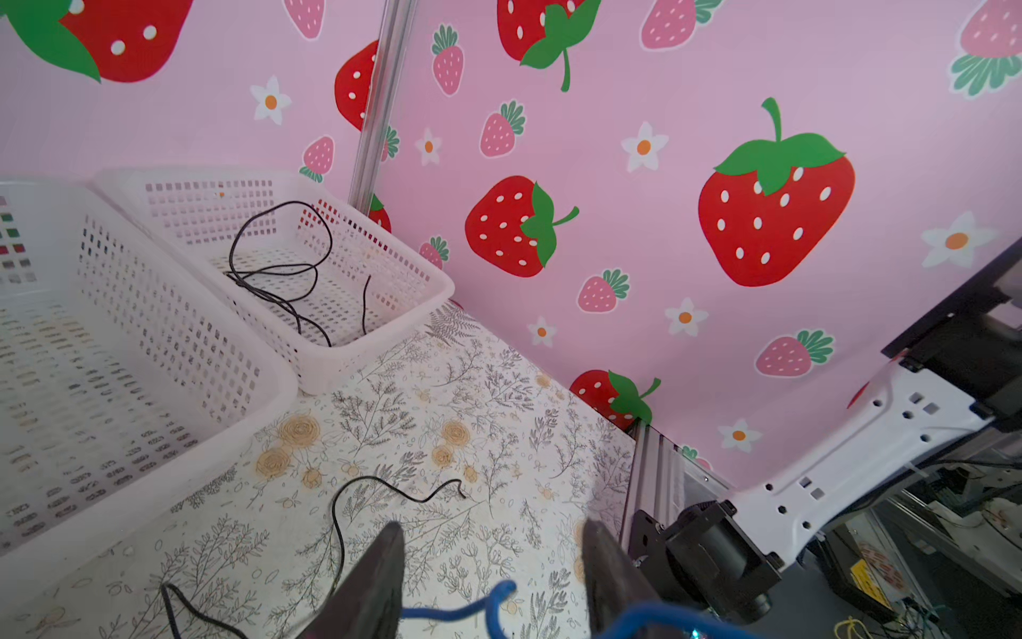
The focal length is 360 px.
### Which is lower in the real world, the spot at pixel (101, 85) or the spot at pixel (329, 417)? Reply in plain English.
The spot at pixel (329, 417) is lower.

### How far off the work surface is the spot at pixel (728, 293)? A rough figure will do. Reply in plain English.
Its height is 260 millimeters.

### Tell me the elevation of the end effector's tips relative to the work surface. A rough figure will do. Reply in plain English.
I'd estimate 270 millimeters.

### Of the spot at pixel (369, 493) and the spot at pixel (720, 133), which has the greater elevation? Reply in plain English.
The spot at pixel (720, 133) is higher.

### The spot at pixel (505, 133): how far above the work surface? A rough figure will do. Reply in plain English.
It's 287 millimeters up.

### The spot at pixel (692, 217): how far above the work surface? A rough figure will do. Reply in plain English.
Its height is 321 millimeters.

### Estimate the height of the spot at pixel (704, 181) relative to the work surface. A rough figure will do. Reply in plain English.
It's 366 millimeters up.

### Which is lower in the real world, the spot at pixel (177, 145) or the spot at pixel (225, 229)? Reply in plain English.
It's the spot at pixel (225, 229).

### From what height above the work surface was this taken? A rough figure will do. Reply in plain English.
The camera is at 358 millimeters.

